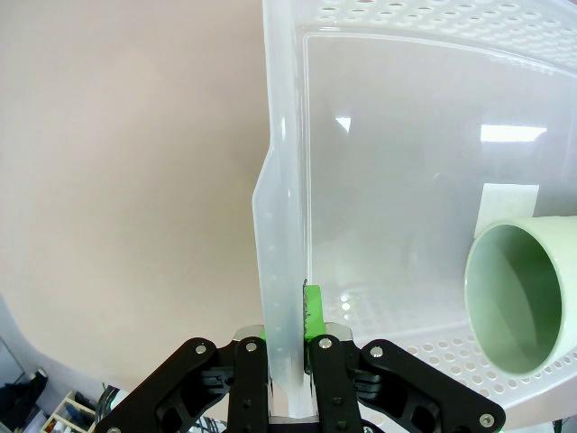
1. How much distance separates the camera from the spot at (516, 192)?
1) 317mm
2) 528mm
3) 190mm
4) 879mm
3) 190mm
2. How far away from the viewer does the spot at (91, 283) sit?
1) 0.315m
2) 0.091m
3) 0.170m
1) 0.315m
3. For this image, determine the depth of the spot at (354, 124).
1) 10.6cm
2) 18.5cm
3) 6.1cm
2) 18.5cm
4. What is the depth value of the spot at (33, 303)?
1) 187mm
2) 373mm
2) 373mm
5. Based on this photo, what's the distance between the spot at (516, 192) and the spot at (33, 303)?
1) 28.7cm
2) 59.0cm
2) 59.0cm
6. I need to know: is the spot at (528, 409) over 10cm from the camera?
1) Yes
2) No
1) Yes
